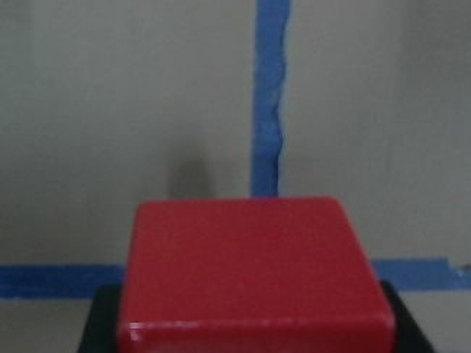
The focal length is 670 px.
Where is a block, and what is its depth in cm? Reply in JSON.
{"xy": [258, 321], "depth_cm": 12.4}
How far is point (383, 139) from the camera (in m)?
0.194
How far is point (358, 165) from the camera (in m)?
0.194
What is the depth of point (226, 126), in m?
0.191
